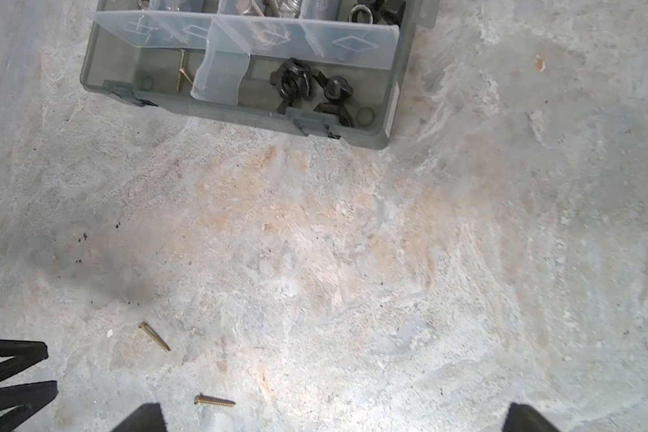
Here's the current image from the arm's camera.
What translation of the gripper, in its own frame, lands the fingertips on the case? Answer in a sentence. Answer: Seen from the gripper's frame, the fingertips reach the case by moving 2.9 in left, 1.4 in up and 9.0 in forward.
